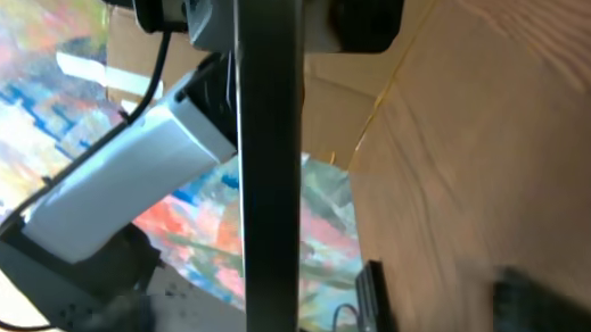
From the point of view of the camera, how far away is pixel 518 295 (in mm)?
335

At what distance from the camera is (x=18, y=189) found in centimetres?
107.0

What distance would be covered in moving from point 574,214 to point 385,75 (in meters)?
0.558

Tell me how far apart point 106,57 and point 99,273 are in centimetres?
65.4

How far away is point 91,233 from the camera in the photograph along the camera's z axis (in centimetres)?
28.0

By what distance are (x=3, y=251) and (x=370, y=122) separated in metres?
0.730

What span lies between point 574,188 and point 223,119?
0.302 m

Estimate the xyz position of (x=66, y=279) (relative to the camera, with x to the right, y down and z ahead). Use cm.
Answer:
(-18.1, 9.0, 29.5)

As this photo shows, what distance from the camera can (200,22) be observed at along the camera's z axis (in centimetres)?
12.4

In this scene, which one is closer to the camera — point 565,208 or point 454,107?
point 565,208

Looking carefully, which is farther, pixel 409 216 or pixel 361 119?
pixel 361 119

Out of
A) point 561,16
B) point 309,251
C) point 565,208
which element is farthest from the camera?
point 309,251

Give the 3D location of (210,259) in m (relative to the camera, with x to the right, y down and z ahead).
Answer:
(-0.273, 0.302, 1.188)

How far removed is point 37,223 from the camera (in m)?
0.274

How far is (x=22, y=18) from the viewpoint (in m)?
0.801

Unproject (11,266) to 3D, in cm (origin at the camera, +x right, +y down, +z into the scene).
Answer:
(-21.2, 7.5, 27.9)

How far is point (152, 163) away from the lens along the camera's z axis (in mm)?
247

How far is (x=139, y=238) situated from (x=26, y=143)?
84.2cm

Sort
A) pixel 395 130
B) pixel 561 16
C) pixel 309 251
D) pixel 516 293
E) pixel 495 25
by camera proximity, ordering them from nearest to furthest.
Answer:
pixel 516 293
pixel 561 16
pixel 495 25
pixel 395 130
pixel 309 251

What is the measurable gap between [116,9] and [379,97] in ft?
1.894

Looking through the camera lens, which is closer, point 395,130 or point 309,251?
point 395,130

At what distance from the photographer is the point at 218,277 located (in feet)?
4.058

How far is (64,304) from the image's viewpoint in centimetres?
30.2
